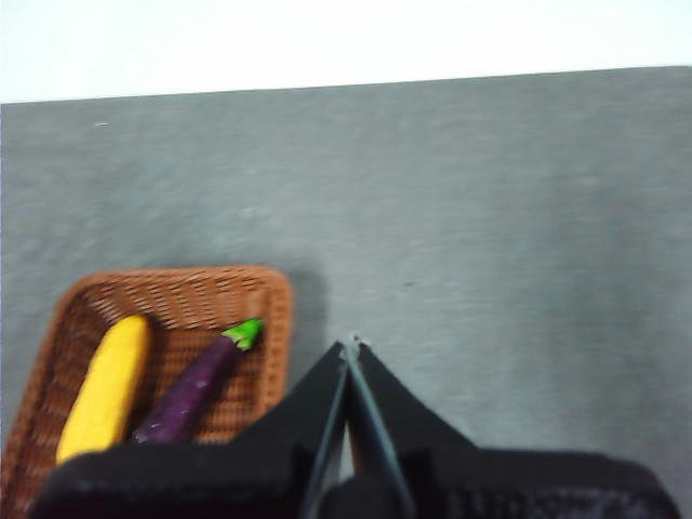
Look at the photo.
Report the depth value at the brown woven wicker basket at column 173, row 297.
About 408mm.

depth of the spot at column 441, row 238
About 476mm.

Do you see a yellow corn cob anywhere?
Yes.

